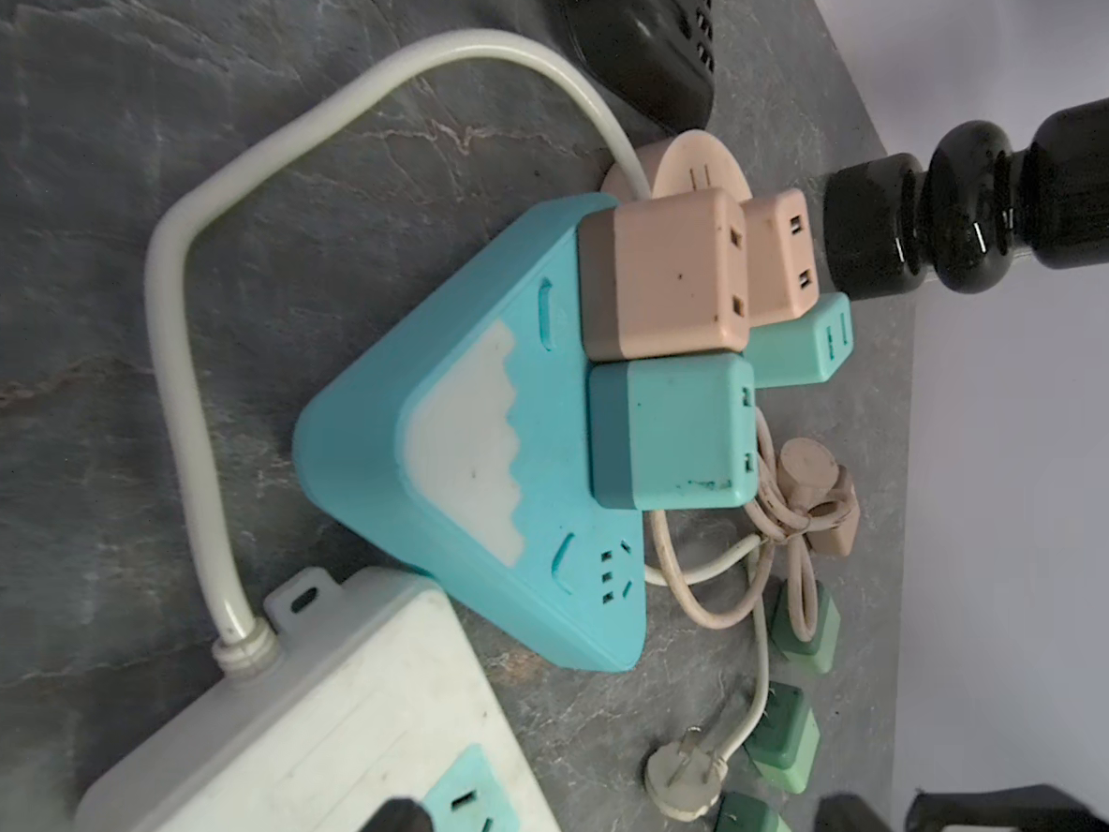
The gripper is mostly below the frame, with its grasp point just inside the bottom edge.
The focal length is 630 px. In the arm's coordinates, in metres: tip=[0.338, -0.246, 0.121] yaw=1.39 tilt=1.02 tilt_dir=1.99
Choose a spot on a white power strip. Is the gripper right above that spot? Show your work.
White power strip: at (220, 818)
Where the gripper would land: (349, 728)
Error right in the image ~ -0.024 m
Error up in the image ~ -0.011 m
Image right, in the arm's axes = (cos(yaw), sin(yaw)) = (cos(1.39), sin(1.39)) = (0.180, 0.984)
Image up, in the arm's axes = (-sin(yaw), cos(yaw)) = (-0.984, 0.180)
Move = error right * image right + error up * image up = -0.024 * (0.180, 0.984) + (-0.011) * (-0.984, 0.180) = (0.007, -0.026) m
New position = tip + move = (0.338, -0.246) + (0.007, -0.026) = (0.345, -0.272) m
Length of the move = sqrt(0.007**2 + (-0.026)**2) = 0.027 m
Lined up (within 0.02 m)? 0.027 >= 0.02, so no
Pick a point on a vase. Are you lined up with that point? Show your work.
Vase: at (1063, 197)
Where the gripper would land: (349, 728)
Error right in the image ~ 0.374 m
Error up in the image ~ 0.212 m
Image right, in the arm's axes = (cos(yaw), sin(yaw)) = (cos(1.39), sin(1.39)) = (0.180, 0.984)
Image up, in the arm's axes = (-sin(yaw), cos(yaw)) = (-0.984, 0.180)
Move = error right * image right + error up * image up = 0.374 * (0.180, 0.984) + 0.212 * (-0.984, 0.180) = (-0.141, 0.406) m
New position = tip + move = (0.338, -0.246) + (-0.141, 0.406) = (0.197, 0.160) m
Length of the move = sqrt((-0.141)**2 + 0.406**2) = 0.430 m
Lined up (within 0.02 m)? 0.430 >= 0.02, so no
